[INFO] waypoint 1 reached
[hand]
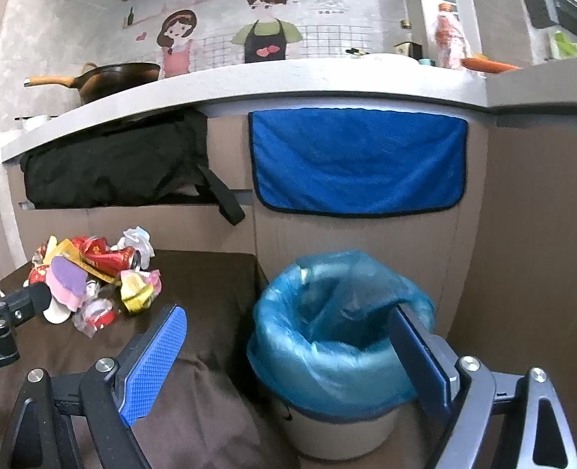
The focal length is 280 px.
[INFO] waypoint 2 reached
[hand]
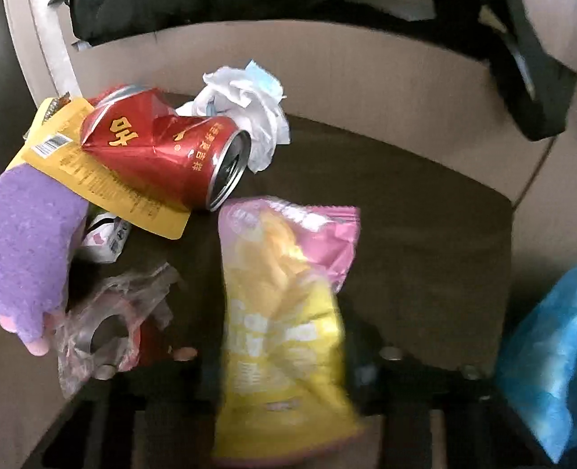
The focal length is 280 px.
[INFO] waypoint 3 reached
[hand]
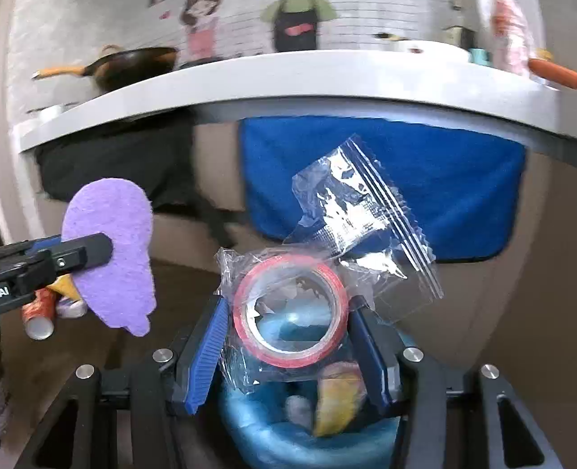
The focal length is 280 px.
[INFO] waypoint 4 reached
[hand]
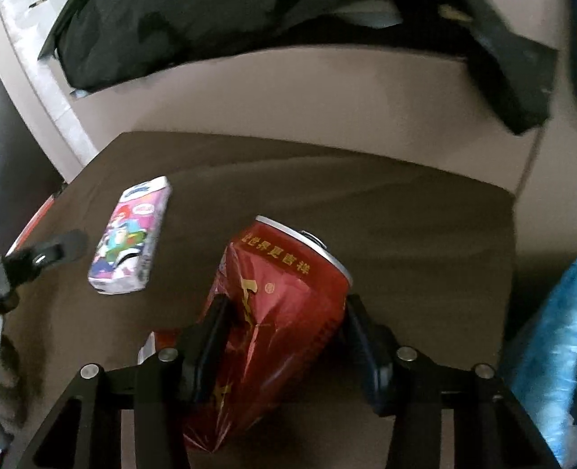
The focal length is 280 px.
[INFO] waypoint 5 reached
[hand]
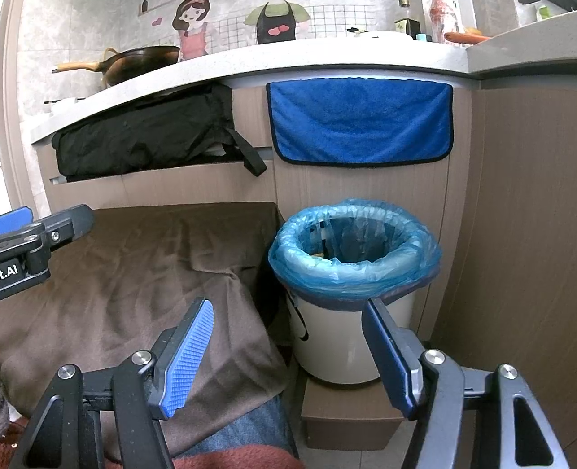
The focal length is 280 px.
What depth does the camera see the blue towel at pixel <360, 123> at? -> 18.7 inches.
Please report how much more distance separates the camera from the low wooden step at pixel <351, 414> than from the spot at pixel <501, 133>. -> 3.3 inches.
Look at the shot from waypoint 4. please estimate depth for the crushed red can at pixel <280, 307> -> 3.8 inches.
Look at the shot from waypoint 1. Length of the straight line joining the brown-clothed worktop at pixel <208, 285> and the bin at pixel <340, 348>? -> 9.0 inches.
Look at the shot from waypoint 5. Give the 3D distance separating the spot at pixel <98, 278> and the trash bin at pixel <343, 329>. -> 15.2 inches.
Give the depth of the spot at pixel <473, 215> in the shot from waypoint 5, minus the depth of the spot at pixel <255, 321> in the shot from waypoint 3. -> 14.1 inches.
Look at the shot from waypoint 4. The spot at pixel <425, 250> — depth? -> 6.2 inches.
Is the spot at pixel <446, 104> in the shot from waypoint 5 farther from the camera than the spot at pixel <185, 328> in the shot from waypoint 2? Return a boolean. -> True
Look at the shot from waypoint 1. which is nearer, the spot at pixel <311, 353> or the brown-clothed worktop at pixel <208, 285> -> The spot at pixel <311, 353>.
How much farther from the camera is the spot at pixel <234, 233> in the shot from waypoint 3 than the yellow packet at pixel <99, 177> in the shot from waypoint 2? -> 10.9 inches.
